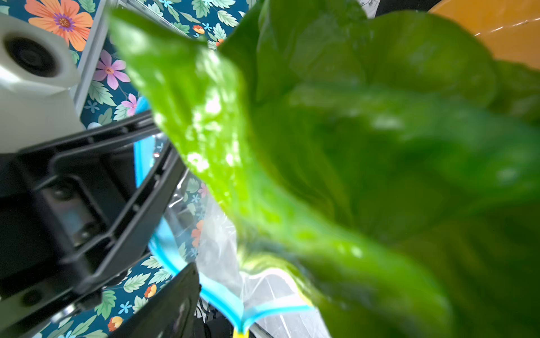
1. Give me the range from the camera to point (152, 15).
0.60 meters
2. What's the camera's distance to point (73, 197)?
0.09 meters
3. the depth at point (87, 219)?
0.09 meters
